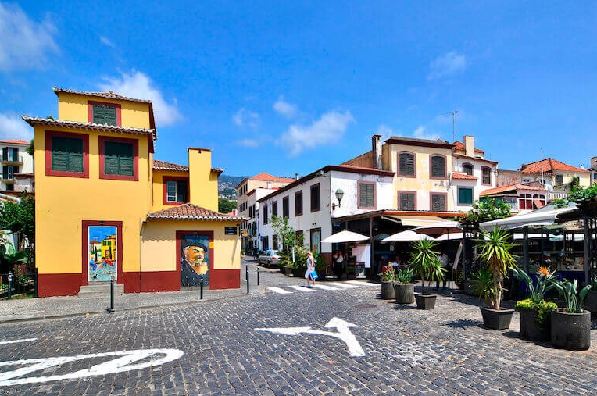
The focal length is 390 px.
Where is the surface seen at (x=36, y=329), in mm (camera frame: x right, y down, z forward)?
(-6336, 3174, 9342)

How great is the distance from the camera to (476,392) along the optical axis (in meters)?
4.92

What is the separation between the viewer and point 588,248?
9.55m

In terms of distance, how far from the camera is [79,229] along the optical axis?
15617 mm

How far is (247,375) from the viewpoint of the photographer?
5.69 meters

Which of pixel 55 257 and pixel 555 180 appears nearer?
pixel 55 257

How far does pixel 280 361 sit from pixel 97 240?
12.4 metres

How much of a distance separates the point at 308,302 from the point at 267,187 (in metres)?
44.6

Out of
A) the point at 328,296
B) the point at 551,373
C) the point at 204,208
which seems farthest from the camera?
the point at 204,208

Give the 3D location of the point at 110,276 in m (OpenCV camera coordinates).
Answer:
(-7.67, 3.22, 15.79)

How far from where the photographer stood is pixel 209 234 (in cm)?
1714

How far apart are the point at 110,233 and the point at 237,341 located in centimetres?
1075

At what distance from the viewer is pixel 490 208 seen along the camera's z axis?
44.6 ft

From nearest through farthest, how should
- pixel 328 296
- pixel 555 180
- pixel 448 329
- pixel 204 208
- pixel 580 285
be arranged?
pixel 448 329 → pixel 580 285 → pixel 328 296 → pixel 204 208 → pixel 555 180

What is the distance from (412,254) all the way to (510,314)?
397cm

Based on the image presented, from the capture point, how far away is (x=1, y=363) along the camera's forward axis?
6485mm

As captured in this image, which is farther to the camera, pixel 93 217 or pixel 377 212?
pixel 377 212

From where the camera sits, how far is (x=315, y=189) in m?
28.4

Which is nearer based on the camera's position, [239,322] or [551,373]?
[551,373]

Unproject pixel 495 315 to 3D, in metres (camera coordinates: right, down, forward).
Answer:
(4.17, 2.49, 8.21)

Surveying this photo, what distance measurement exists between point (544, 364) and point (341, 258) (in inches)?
633

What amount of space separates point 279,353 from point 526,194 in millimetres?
31039

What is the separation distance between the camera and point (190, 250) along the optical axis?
16.9 m
